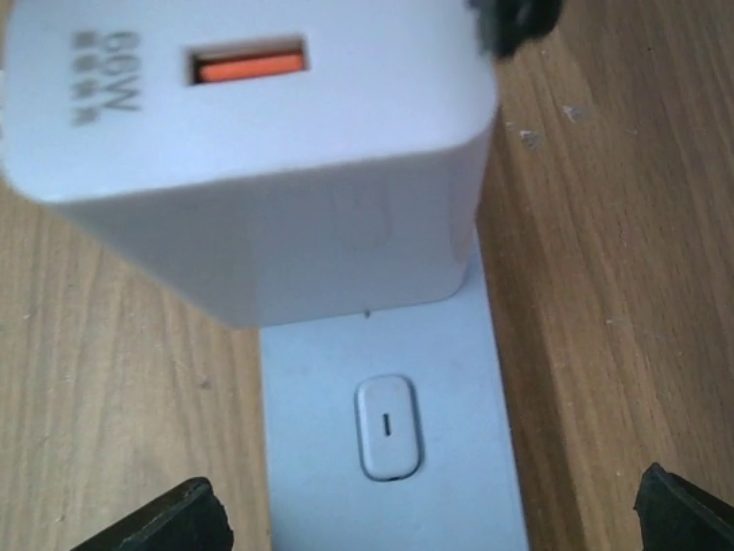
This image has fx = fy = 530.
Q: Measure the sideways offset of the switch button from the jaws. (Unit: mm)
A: left 9mm
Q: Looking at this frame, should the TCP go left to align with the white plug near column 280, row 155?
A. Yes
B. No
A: A.
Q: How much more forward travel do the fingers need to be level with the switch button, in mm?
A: 7mm
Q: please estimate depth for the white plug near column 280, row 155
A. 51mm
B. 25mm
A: A.
